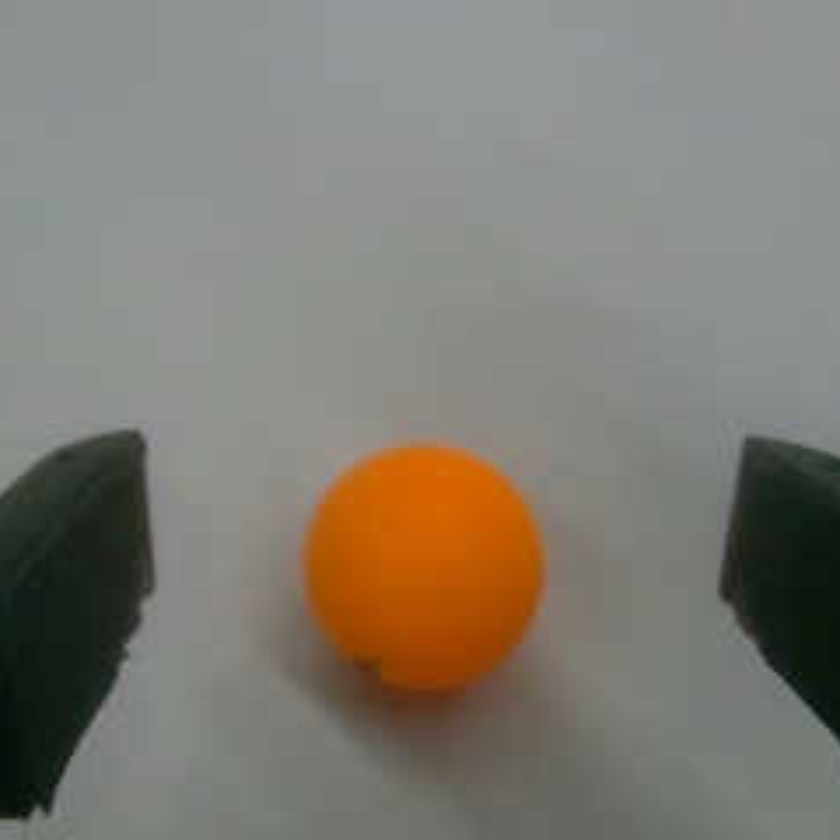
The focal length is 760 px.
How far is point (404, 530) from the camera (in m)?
0.123
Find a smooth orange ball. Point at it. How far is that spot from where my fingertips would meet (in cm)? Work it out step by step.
Where the fingertips would meet: pixel (426, 464), depth ≈ 11.2 cm
Smooth orange ball: pixel (425, 565), depth ≈ 12.0 cm
Ahead = object depth - fingertip depth = 12.0 - 11.2 = 0.8 cm
Right of the fingertips ≈ 0.0 cm
Down from the fingertips ≈ 1.6 cm
Distance = sqrt(ahead^2 + right^2 + down^2) = sqrt(0.8^2 + 0.0^2 + 1.6^2) = 1.8 cm
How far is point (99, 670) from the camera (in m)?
0.080
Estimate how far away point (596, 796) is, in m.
0.132
